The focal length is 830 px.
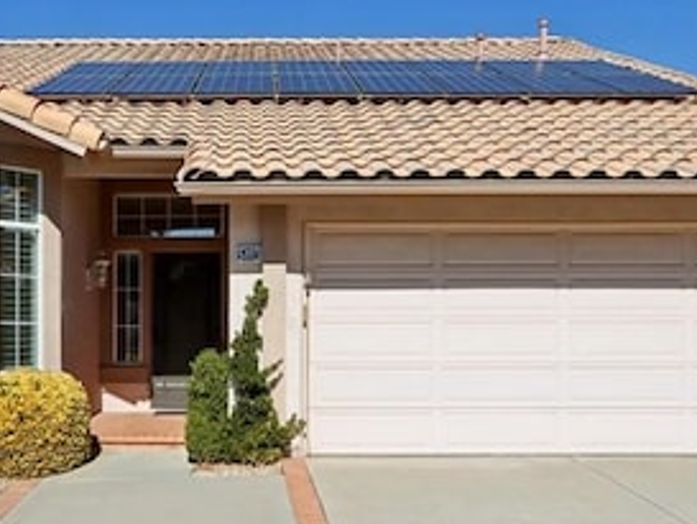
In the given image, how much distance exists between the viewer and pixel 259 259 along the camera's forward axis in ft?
31.7

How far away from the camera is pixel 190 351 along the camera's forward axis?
1243 cm

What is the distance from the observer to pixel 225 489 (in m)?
8.14

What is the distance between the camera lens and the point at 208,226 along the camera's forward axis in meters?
12.5

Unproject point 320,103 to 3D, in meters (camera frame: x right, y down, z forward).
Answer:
(-0.49, -2.42, 13.07)

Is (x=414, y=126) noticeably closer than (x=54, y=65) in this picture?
Yes

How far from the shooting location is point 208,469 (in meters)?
8.98

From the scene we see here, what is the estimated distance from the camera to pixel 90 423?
10.0 metres

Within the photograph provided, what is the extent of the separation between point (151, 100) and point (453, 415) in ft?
21.5

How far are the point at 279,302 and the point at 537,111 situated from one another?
17.4ft

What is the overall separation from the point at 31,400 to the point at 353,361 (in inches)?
146

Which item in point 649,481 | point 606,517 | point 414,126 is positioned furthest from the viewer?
point 414,126

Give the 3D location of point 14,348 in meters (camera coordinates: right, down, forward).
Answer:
(-4.12, 1.06, 9.78)

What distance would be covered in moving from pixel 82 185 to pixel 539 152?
19.9 ft

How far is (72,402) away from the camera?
896cm

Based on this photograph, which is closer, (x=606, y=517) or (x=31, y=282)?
(x=606, y=517)

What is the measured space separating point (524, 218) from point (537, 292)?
0.89m

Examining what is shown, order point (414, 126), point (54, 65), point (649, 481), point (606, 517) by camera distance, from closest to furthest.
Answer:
point (606, 517) < point (649, 481) < point (414, 126) < point (54, 65)

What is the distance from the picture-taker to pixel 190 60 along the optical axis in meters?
16.6

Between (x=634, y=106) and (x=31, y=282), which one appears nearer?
(x=31, y=282)

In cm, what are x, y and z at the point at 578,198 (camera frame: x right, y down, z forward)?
(262, -72, 1022)

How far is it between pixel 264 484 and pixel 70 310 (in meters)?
4.03

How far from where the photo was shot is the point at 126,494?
7.79m
